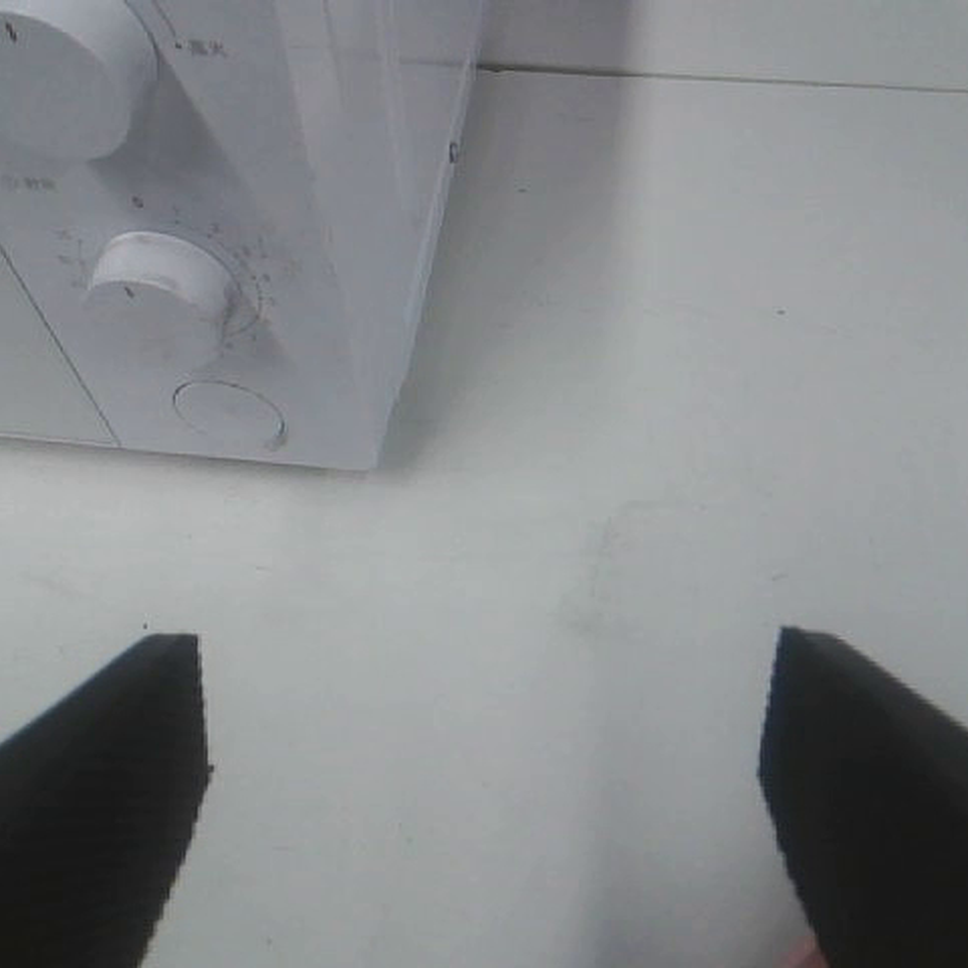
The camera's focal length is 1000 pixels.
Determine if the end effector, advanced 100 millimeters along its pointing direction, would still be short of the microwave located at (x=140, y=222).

yep

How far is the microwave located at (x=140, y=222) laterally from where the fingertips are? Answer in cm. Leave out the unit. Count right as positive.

-8.5

